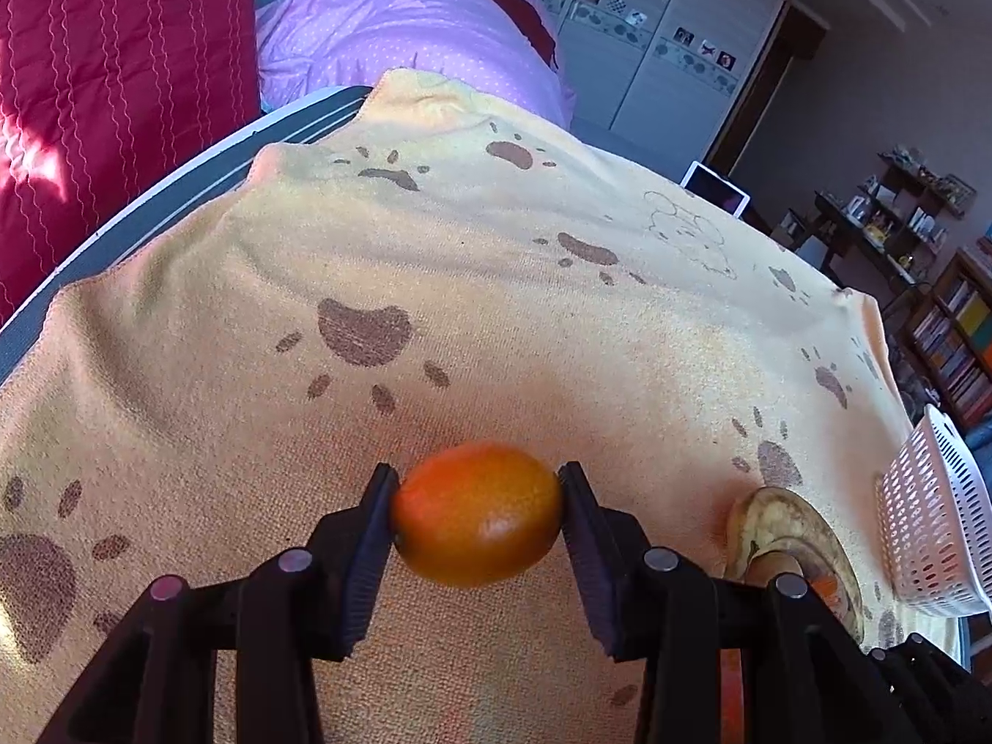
Is the orange fruit @ [480, 508] narrow enough to be grasped by fingers that can open only to 1.8 cm? (Y/N)
N
Compared with the paw-print towel @ [443, 273], is the orange fruit @ [480, 508] farther from the camera or closer to it?
closer
To head to the paw-print towel @ [443, 273], should the orange fruit @ [480, 508] move down or up in the image?
up
